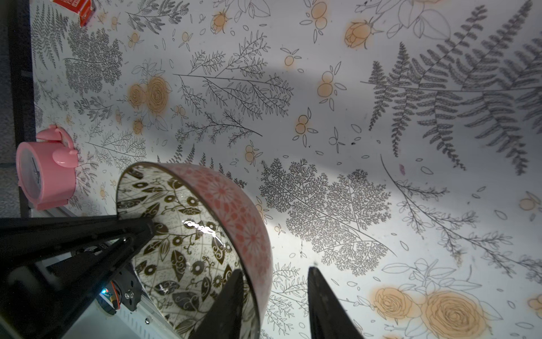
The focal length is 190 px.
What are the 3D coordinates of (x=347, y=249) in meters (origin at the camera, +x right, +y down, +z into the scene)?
(0.068, 0.067, 0.176)

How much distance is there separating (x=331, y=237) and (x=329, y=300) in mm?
115

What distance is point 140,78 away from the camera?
0.255 meters

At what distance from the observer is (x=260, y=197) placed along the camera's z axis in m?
0.205

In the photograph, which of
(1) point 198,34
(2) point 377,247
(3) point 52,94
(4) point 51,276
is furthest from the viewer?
(3) point 52,94

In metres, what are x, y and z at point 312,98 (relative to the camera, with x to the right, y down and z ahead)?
(0.035, -0.061, 0.172)

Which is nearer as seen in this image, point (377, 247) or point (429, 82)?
point (429, 82)

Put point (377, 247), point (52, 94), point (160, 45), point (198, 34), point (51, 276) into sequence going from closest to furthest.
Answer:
point (51, 276) < point (377, 247) < point (198, 34) < point (160, 45) < point (52, 94)

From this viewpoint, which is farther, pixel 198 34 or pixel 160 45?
pixel 160 45

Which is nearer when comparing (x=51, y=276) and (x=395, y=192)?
(x=51, y=276)

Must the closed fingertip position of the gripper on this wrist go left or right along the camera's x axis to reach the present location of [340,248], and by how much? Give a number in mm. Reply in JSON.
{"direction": "right", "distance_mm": 62}

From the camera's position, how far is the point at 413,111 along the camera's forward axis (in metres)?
0.144

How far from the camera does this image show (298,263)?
0.644 ft

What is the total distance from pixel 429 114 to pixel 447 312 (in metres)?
0.147

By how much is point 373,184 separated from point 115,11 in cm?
38.1

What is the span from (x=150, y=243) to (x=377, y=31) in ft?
0.757

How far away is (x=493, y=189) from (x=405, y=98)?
84mm

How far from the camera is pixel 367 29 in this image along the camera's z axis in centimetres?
15.0

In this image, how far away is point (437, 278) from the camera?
0.151 meters

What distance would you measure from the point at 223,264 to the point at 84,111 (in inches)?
14.24

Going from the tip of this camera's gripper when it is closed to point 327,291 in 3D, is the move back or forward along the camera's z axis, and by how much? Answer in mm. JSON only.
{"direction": "back", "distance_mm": 20}

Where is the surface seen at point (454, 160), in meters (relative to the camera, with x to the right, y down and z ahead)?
(0.132, -0.007, 0.138)

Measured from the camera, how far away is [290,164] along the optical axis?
0.615 ft

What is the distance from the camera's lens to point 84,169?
0.336 m

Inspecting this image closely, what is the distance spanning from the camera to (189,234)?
0.499ft

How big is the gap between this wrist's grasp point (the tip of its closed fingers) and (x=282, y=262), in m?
0.116

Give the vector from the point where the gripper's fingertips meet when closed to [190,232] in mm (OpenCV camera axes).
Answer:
(-67, -5, 57)
